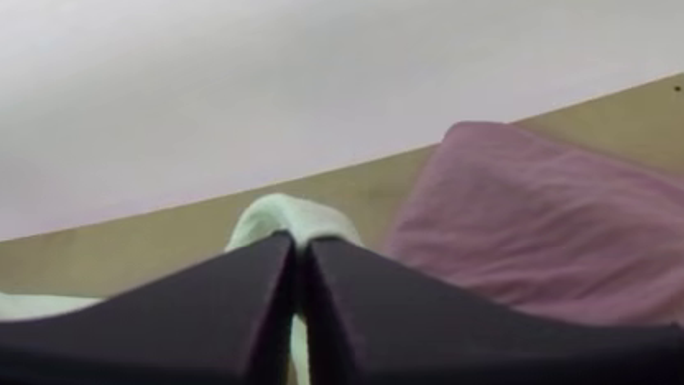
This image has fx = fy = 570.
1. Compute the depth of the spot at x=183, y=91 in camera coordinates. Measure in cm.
About 47.7 centimetres.
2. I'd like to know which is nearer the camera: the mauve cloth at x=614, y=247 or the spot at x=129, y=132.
Going with the mauve cloth at x=614, y=247.
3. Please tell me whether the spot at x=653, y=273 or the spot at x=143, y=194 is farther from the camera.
The spot at x=143, y=194 is the more distant one.
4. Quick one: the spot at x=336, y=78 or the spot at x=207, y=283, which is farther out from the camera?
The spot at x=336, y=78, by depth.
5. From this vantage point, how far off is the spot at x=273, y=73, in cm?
The depth is 47.7 centimetres.
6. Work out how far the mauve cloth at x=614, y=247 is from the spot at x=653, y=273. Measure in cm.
Looks like 3.3 centimetres.
